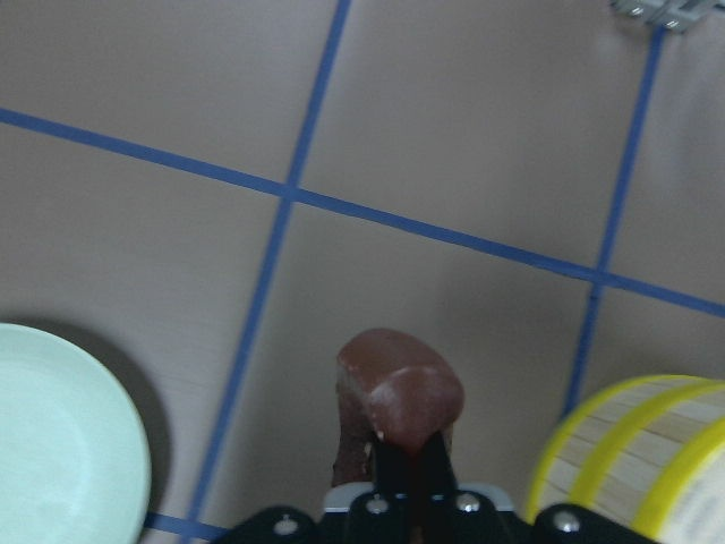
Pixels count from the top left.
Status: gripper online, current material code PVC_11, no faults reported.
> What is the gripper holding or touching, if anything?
A dark reddish-brown object
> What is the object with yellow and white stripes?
It is a rounded striped item, but exactly what it is isn't clear.
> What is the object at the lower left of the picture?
It is a pale, round dish that looks like a plate.
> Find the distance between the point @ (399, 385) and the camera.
I'd estimate 14.4 centimetres.
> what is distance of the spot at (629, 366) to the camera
39.6 centimetres.
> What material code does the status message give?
PVC_11
